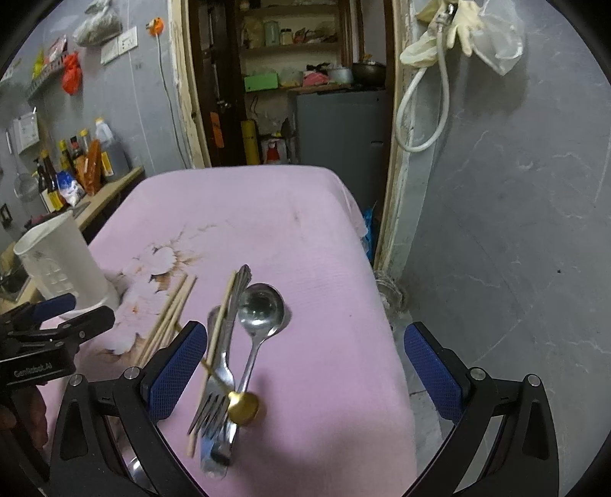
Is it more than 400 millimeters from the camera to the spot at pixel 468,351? yes
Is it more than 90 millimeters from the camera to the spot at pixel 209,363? yes
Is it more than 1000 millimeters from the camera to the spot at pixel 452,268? no
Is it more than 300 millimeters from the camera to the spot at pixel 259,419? no
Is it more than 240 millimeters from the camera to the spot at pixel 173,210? yes
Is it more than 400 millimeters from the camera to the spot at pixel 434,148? yes
